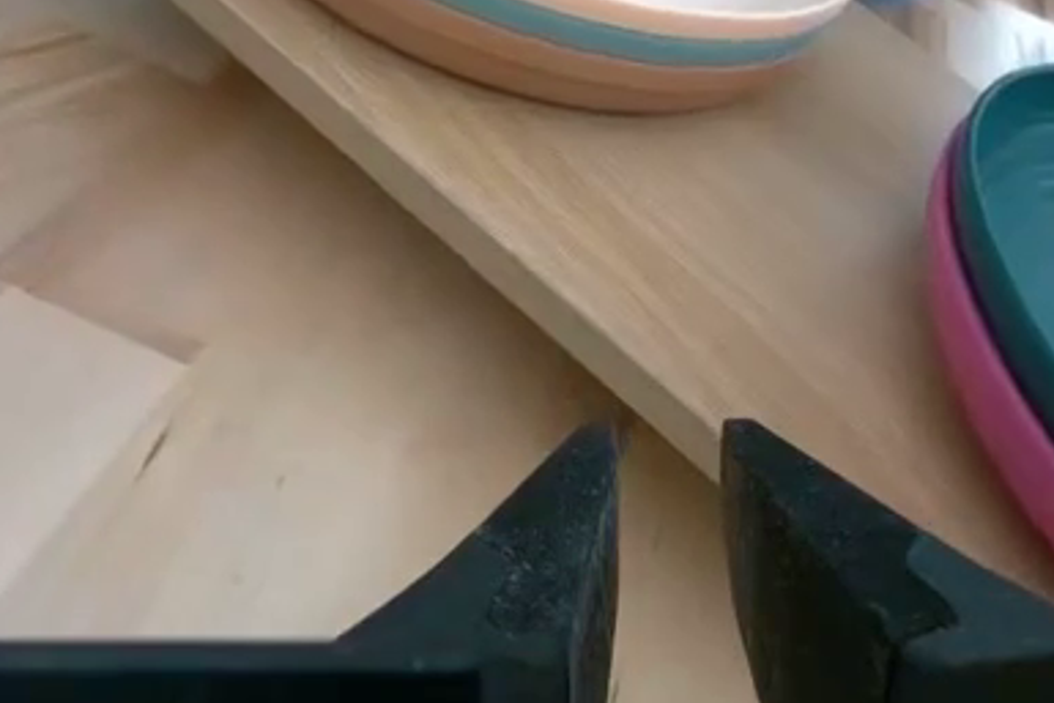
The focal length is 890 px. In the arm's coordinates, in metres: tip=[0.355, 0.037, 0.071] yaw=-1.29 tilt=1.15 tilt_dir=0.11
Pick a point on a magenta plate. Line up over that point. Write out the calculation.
Magenta plate: pixel (1033, 496)
Where the gripper would land: (498, 686)
Offset right in the picture: about 0.078 m
Offset up in the picture: about 0.022 m
Picture right, in the arm's axes = (cos(yaw), sin(yaw)) = (cos(-1.29), sin(-1.29)) = (0.277, -0.961)
Picture up, in the arm's axes = (-sin(yaw), cos(yaw)) = (0.961, 0.277)
Move = offset right * picture right + offset up * picture up = 0.078 * (0.277, -0.961) + 0.022 * (0.961, 0.277) = (0.043, -0.069) m
New position = tip + move = (0.355, 0.037) + (0.043, -0.069) = (0.398, -0.032) m
Length of the move = sqrt(0.043^2 + (-0.069)^2) = 0.081 m
Lined up to begin with (within 0.02 m)? 0.081 >= 0.02, so no
